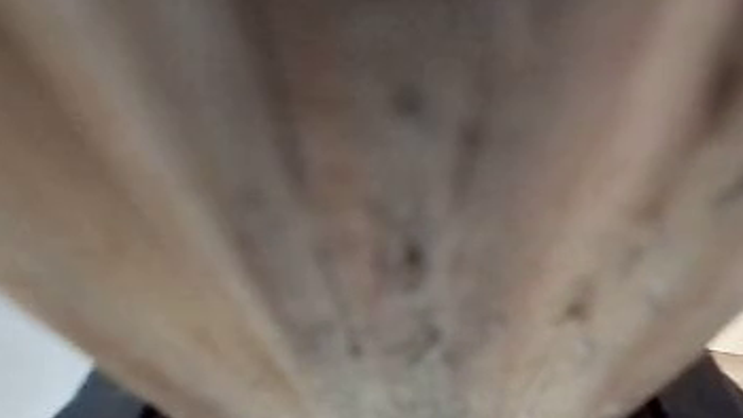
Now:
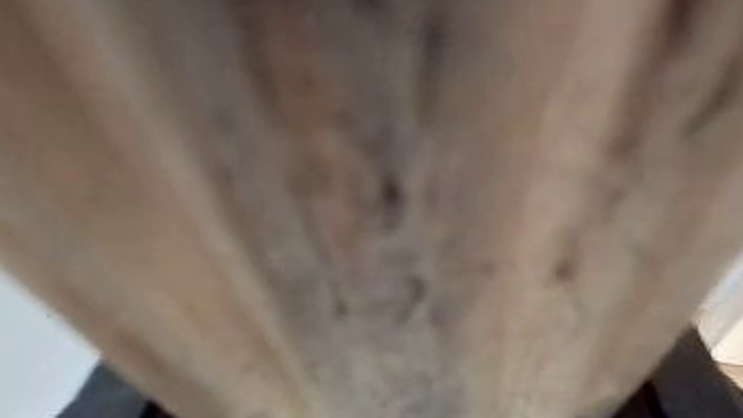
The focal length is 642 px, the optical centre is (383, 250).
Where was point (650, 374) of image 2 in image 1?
on the gripper
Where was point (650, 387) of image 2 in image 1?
on the gripper
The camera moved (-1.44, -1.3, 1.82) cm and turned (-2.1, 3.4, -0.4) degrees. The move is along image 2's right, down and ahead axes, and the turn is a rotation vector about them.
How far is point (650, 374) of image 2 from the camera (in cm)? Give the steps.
Match in image 1: it moves with the camera, so can't triangulate
Depth ≈ 6.7 cm
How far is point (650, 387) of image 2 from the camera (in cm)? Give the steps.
Match in image 1: it moves with the camera, so can't triangulate
Depth ≈ 6.7 cm
